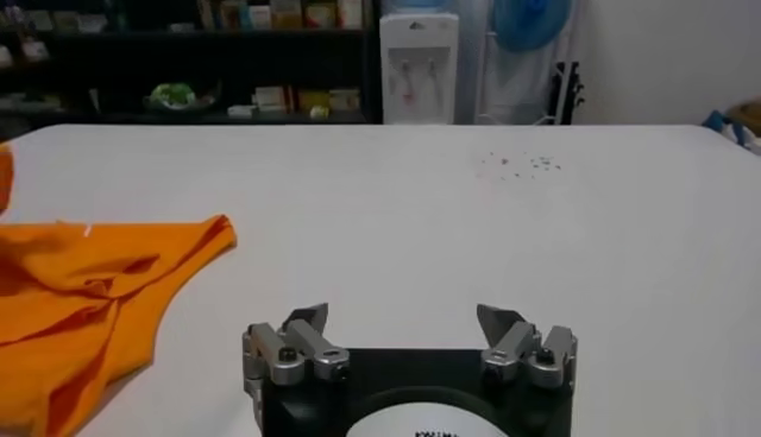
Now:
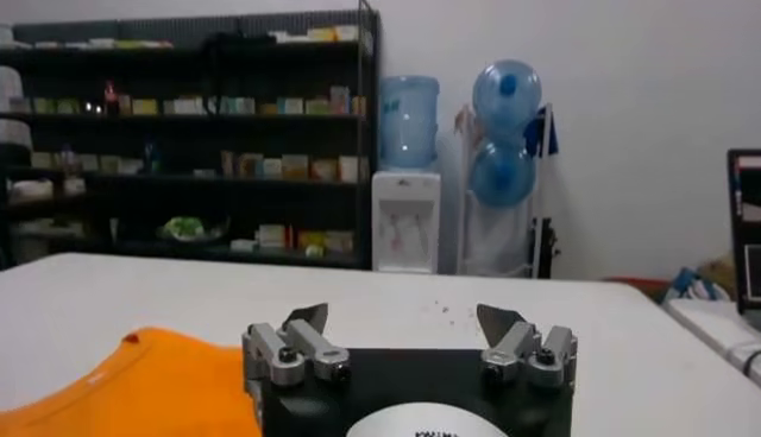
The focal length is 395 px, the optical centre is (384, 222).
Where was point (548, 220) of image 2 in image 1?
[576, 64]
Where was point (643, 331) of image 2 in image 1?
[732, 175]
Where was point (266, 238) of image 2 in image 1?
[265, 101]
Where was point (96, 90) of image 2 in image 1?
out of view
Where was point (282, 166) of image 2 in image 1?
[271, 14]
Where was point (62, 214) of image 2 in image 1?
[33, 87]
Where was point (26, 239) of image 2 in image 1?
[2, 118]
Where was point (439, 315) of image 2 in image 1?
[500, 168]
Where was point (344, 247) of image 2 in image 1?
[350, 106]
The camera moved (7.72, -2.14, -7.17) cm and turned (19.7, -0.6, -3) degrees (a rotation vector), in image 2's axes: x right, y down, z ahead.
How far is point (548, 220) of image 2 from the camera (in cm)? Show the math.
In image 1: (576, 64)
Lens distortion: small
Without the rotation = (576, 64) rotated by (-19.7, 0.6, 3) degrees = (572, 217)
Shift in x = 572 − 548 = 24 px
Pixels from centre = 572 − 384 = 188 px
Depth = (focal length × move right − pixels from centre × move ahead) ÷ shift = (395 × 7.72 − 188 × (-7.17)) ÷ 24 = (3049.4 − (-1347.96)) ÷ 24 = 4397.36 ÷ 24 = 183.2 cm
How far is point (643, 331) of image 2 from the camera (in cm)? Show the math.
In image 1: (732, 175)
Lens distortion: small
Without the rotation = (732, 175) rotated by (-19.7, 0.6, 3) degrees = (747, 332)
Shift in x = 747 − 643 = 104 px
Pixels from centre = 747 − 384 = 363 px
Depth = (focal length × move right − pixels from centre × move ahead) ÷ shift = (395 × 7.72 − 363 × (-7.17)) ÷ 104 = (3049.4 − (-2602.71)) ÷ 104 = 5652.11 ÷ 104 = 54.3 cm
